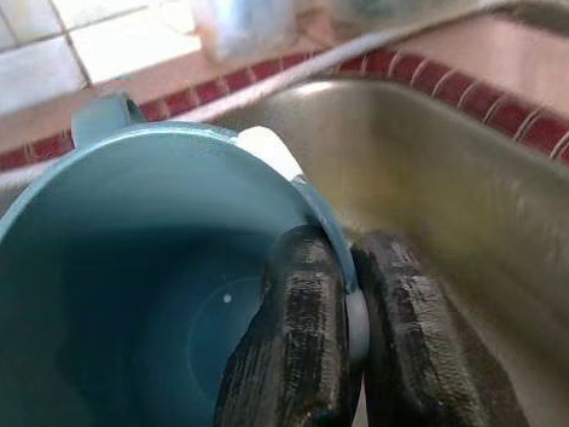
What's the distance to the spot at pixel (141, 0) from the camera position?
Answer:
around 31.7 centimeters
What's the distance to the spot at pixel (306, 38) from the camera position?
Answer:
around 30.1 centimeters
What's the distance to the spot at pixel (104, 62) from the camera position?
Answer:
around 32.5 centimeters
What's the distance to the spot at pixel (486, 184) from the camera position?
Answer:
around 23.9 centimeters
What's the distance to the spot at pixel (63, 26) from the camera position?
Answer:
around 30.7 centimeters
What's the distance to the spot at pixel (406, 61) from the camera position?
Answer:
around 27.0 centimeters
